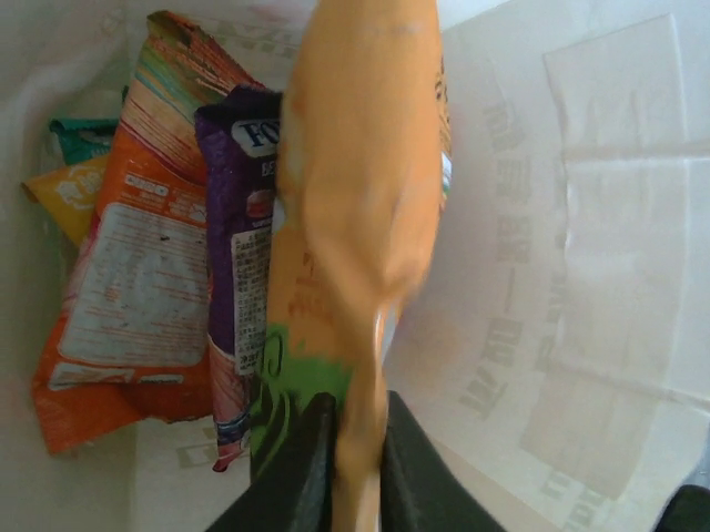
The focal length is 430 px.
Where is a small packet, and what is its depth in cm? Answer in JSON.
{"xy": [237, 130], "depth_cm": 14.4}
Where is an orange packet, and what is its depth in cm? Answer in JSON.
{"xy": [124, 360], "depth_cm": 17.1}
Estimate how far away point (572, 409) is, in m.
0.16
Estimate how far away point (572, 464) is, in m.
0.15
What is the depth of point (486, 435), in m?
0.18
